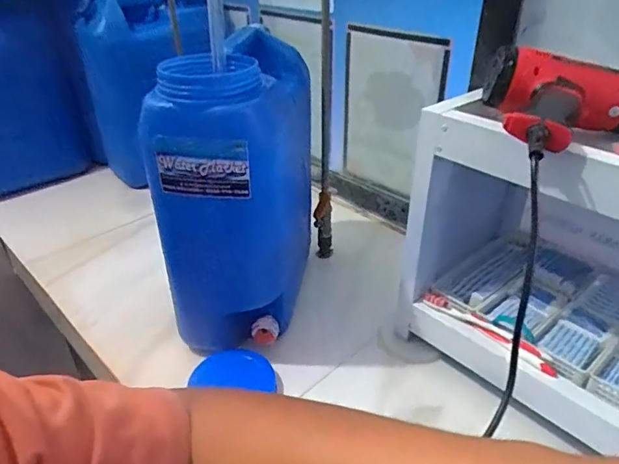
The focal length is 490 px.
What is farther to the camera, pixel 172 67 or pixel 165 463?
pixel 172 67

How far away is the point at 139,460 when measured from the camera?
0.260m

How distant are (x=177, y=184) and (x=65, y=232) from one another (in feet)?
2.168

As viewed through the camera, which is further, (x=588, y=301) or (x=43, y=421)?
(x=588, y=301)

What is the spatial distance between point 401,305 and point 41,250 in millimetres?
764

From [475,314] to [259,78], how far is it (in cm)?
41.6

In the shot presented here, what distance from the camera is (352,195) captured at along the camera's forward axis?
3.635 ft

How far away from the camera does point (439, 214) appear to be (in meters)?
0.661

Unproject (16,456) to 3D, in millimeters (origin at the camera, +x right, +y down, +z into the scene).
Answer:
(-132, 102, 221)

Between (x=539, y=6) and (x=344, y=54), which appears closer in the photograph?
(x=539, y=6)

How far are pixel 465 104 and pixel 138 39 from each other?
0.807 meters

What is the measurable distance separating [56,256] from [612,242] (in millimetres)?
1038

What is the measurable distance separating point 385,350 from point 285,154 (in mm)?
340

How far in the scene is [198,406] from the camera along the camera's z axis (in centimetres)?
31.1

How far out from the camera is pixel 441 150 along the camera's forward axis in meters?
0.573

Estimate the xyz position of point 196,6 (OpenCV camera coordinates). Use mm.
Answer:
(-205, -407, 884)

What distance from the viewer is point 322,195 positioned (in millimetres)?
847

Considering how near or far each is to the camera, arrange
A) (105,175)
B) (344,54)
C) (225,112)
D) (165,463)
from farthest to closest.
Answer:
(105,175), (344,54), (225,112), (165,463)

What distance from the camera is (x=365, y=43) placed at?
0.900m

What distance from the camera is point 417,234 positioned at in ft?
2.121

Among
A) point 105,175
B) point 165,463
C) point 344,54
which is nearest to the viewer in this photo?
point 165,463

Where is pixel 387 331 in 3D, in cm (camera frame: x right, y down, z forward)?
(12.0, 15.2, 74.7)

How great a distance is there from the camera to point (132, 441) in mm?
261
